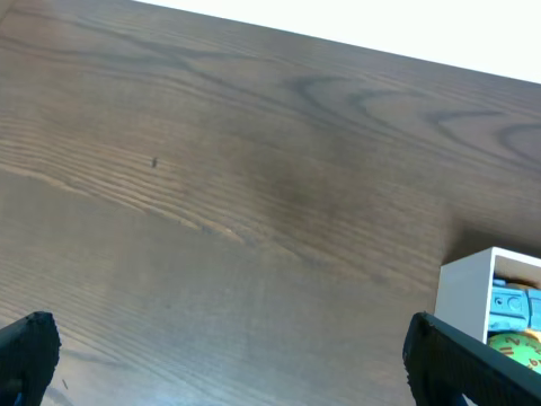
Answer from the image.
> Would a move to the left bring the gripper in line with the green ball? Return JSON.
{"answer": false}
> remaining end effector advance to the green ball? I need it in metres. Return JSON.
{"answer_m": 0.178}
